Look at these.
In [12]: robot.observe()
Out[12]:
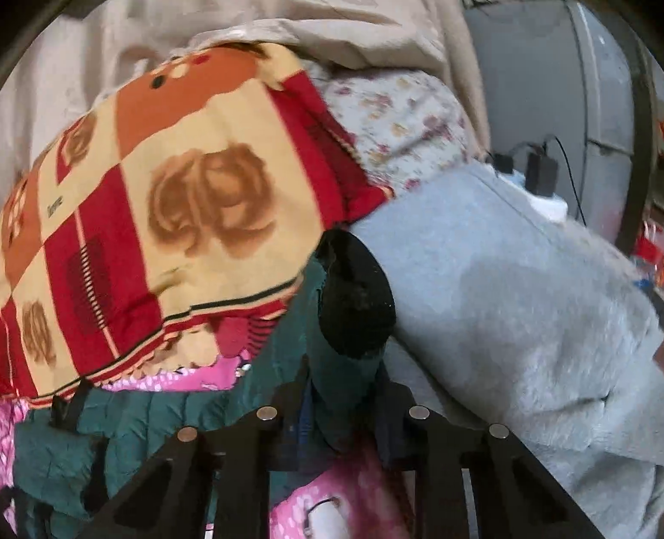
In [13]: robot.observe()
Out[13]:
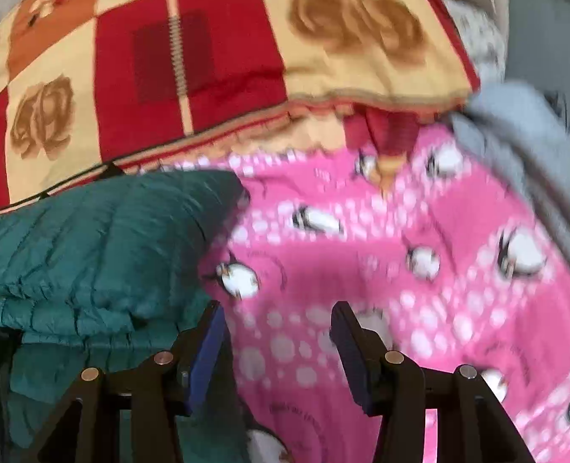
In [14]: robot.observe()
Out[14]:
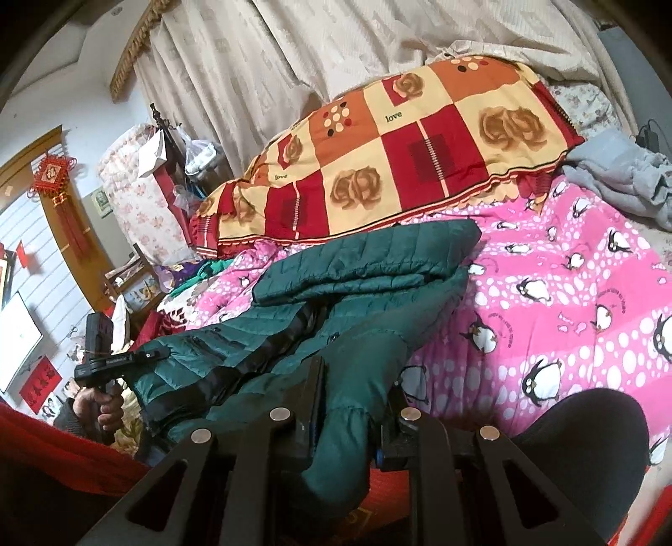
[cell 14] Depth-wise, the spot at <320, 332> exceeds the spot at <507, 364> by 0.146m.
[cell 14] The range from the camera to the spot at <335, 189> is 0.837m.
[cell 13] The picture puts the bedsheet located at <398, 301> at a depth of 0.203m.
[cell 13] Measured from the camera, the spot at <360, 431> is 0.123m away.
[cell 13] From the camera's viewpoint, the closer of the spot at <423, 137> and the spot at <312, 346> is the spot at <312, 346>.
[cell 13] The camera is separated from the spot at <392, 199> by 0.290m.
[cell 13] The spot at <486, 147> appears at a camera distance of 0.218m.
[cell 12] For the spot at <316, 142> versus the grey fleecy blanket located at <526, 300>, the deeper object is the spot at <316, 142>.
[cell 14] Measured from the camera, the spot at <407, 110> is 0.628m away.
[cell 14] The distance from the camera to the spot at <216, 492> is 0.054m.
